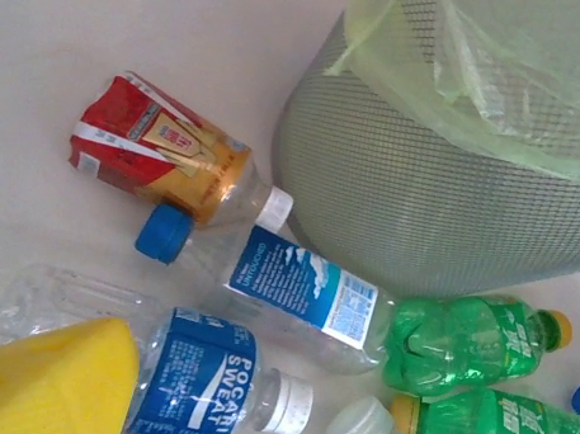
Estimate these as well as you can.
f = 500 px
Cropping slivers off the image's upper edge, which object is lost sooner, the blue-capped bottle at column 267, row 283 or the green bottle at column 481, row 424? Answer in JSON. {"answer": "the blue-capped bottle"}
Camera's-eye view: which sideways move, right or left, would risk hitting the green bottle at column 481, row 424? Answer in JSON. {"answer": "right"}
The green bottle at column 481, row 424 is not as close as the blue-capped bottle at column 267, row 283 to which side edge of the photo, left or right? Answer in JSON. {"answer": "left"}
